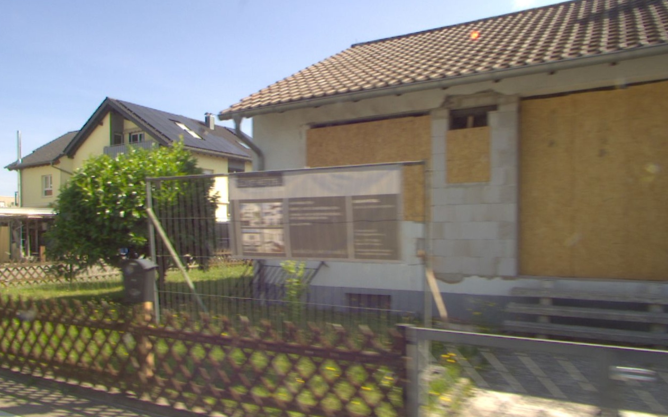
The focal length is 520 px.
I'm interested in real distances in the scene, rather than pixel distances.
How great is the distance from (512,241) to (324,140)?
3365mm

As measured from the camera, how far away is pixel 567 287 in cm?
724

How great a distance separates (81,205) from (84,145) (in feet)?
114

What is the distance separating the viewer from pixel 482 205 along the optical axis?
25.5 ft

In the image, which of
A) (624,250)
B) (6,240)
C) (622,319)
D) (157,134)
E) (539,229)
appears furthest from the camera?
(157,134)

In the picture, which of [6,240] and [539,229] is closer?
[539,229]

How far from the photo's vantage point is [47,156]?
132 ft

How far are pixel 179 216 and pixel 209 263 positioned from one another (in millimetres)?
1206

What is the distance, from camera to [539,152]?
25.4 ft

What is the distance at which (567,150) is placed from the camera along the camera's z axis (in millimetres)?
7579

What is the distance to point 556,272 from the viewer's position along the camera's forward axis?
298 inches

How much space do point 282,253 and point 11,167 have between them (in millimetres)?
43849

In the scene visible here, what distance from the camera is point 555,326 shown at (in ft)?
23.7

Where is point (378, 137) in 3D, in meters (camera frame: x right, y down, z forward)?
(0.70, -1.10, 8.51)

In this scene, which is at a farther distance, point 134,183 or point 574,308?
point 134,183

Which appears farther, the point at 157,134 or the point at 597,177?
the point at 157,134

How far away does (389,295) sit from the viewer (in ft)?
27.1

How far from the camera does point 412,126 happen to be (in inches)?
325

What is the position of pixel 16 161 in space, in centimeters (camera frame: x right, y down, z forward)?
(-2663, -379, 4161)

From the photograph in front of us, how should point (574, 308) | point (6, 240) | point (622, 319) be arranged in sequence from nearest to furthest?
point (622, 319) < point (574, 308) < point (6, 240)

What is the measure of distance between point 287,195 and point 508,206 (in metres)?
3.69

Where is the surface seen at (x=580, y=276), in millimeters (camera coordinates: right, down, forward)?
(3379, 919, 7460)

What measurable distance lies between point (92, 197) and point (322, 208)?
4.51 meters
